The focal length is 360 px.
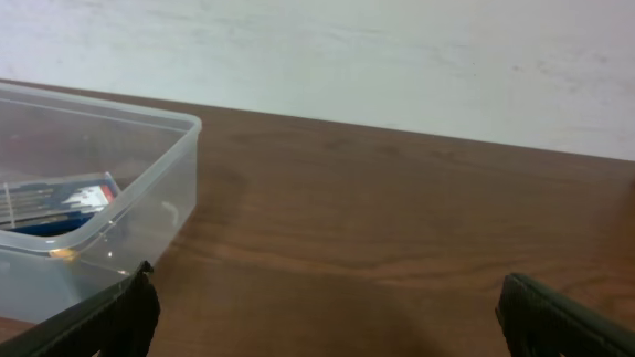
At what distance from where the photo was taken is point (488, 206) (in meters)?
0.46

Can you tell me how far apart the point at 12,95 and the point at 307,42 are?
35.6 centimetres

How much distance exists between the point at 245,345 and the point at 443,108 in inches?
18.68

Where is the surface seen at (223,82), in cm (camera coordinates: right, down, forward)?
(-15.1, -15.5, 57.6)

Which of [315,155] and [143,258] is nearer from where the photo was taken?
[143,258]

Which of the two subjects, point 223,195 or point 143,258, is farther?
point 223,195

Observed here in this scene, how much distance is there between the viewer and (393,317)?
301mm

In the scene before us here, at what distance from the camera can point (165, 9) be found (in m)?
0.52

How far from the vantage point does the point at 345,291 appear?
32.0 cm

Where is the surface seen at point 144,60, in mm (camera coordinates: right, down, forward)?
(-275, -187, 567)

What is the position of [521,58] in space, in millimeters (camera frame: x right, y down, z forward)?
(312, -184, 534)

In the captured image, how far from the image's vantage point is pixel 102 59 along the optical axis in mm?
572

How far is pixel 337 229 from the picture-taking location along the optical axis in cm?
38.9

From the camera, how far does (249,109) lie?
60.3 cm

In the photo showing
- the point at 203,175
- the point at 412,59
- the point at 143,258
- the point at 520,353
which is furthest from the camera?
the point at 412,59

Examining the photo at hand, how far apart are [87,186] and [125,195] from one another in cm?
16.1

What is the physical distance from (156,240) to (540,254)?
39.2 centimetres

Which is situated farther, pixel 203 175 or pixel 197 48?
pixel 197 48

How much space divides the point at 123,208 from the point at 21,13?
522 mm

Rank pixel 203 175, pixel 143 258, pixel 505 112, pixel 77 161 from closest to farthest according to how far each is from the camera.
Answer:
pixel 143 258, pixel 77 161, pixel 203 175, pixel 505 112

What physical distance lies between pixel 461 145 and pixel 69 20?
0.65m

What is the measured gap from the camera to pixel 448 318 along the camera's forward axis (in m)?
0.30

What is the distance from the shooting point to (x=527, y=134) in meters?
0.60
